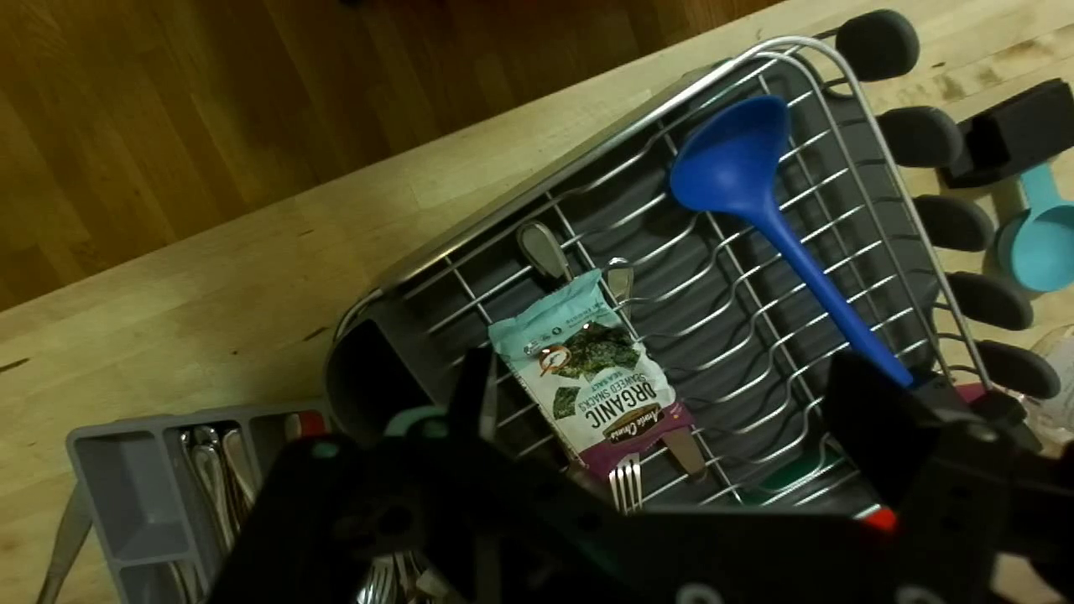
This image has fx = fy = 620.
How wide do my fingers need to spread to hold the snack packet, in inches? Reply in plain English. Just about 3.2 in.
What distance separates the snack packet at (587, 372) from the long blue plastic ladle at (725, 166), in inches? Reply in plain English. Somewhere around 6.6 in.
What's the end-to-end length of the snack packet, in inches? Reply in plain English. It's about 5.1 in long.
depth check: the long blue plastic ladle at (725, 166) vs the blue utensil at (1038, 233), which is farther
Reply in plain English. The blue utensil is further away.
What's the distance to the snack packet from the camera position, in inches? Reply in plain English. It's roughly 16.4 in from the lens.
